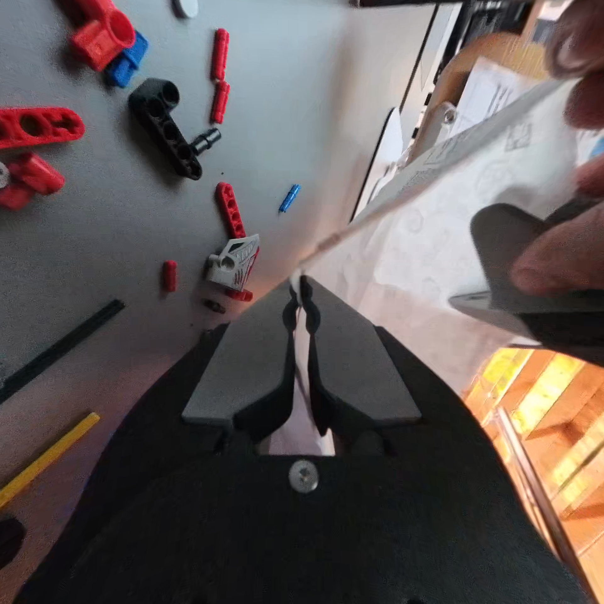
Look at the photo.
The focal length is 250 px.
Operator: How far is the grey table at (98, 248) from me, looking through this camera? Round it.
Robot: Approx. 9 centimetres.
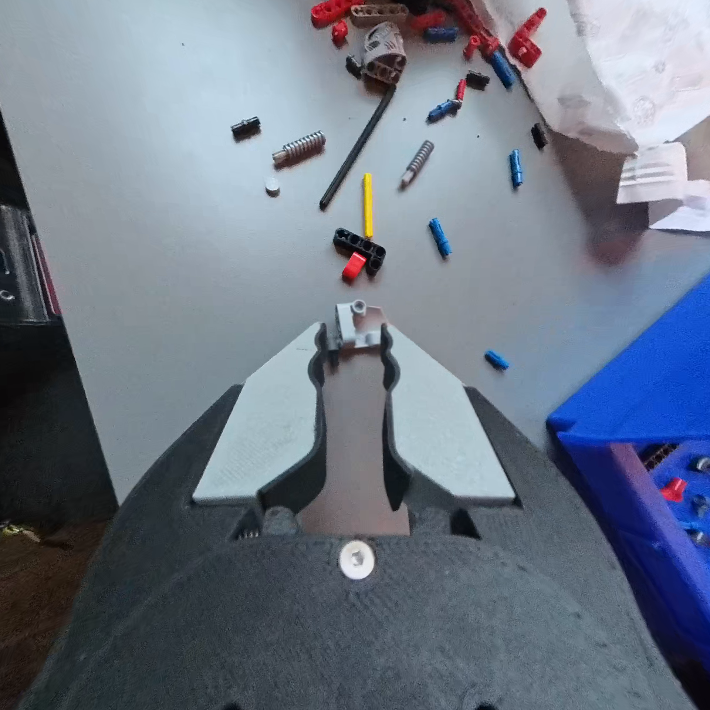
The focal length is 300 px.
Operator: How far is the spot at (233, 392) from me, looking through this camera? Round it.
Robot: Approx. 9 centimetres.
